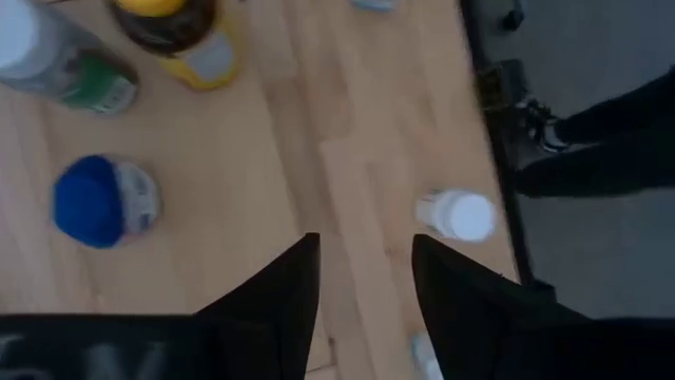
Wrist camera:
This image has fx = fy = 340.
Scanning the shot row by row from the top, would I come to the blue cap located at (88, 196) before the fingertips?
Yes.
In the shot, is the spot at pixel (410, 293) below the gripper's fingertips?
Yes.
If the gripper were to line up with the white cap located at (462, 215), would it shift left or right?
Right.
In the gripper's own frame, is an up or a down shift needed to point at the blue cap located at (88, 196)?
Down.
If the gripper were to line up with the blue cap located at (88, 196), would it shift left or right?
Left.
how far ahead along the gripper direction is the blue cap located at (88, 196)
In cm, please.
11.8 cm.
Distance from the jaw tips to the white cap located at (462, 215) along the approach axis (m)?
0.187 m.
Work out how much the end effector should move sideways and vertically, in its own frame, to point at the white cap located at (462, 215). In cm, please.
10.0 cm to the right, 6.9 cm down.
